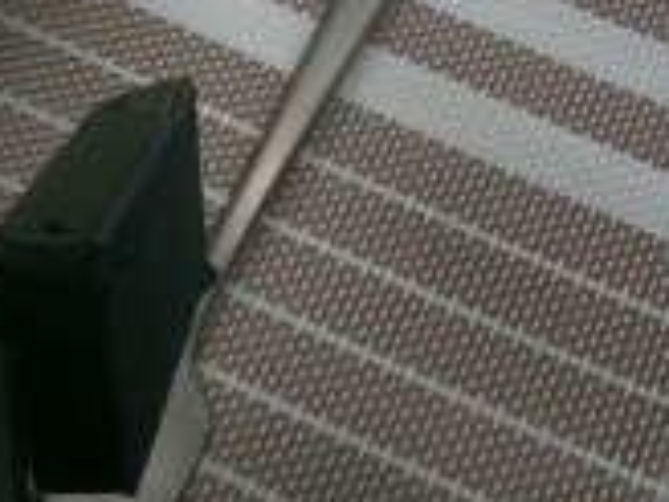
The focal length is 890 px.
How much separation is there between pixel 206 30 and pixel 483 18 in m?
0.050

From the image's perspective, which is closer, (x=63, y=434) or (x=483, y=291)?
(x=63, y=434)

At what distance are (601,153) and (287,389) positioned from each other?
0.066 meters

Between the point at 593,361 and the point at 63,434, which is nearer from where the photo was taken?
the point at 63,434

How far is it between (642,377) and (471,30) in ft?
0.217

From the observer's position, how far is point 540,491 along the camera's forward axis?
140mm

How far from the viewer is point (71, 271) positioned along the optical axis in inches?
2.67

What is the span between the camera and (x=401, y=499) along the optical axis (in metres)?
0.140

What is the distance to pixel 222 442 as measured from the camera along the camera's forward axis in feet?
0.467

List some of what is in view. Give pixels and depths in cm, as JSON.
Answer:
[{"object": "fork", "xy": [373, 14], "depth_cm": 15.4}]

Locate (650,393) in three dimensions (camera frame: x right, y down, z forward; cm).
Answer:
(5.1, 2.3, 14.3)

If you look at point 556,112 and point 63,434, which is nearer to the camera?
point 63,434

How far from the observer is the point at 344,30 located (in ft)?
0.503

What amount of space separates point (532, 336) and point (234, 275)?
0.050 meters

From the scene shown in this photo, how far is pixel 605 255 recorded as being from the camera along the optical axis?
5.81 inches

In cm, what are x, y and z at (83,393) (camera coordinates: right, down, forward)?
(-2.0, 1.1, 7.3)

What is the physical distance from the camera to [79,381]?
0.073 metres

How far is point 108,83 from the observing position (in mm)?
153
